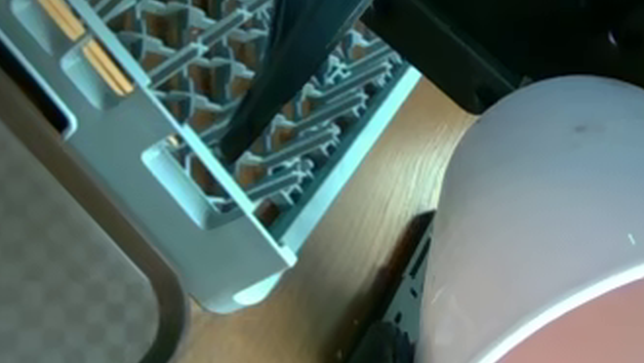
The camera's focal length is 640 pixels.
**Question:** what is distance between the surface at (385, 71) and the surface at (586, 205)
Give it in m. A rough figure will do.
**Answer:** 0.58 meters

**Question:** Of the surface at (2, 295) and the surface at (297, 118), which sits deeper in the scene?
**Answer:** the surface at (297, 118)

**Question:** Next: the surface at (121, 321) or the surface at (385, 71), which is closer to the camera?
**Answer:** the surface at (121, 321)

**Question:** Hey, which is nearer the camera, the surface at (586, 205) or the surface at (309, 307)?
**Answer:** the surface at (586, 205)

